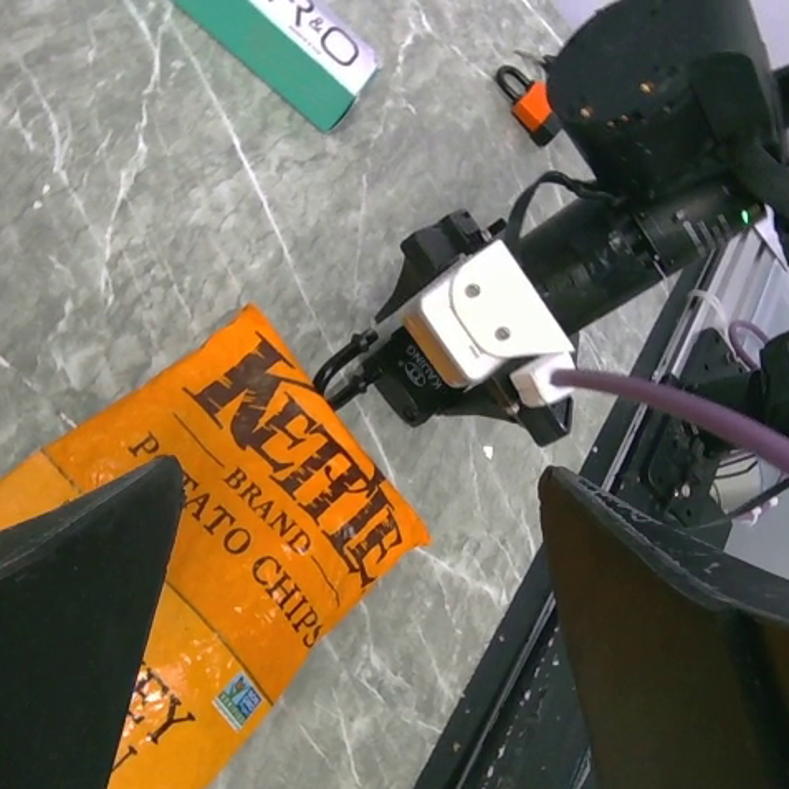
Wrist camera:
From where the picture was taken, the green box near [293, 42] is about 39.0 cm away.
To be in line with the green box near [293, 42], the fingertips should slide 5.4 cm to the left.
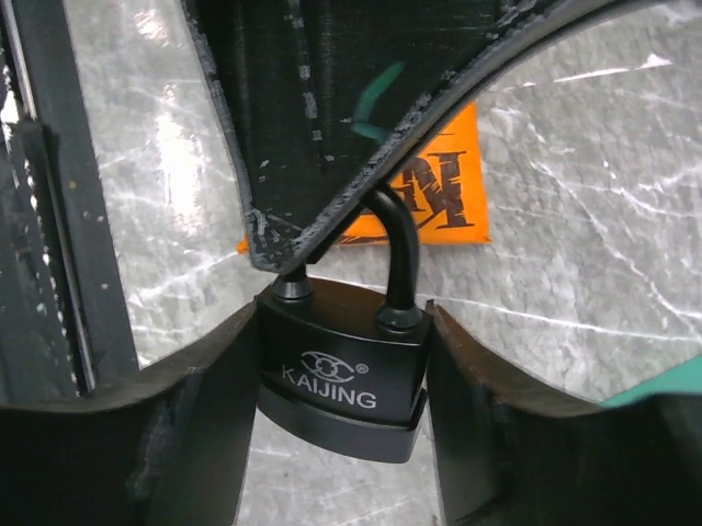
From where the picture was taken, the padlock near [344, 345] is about 11.8 cm away.
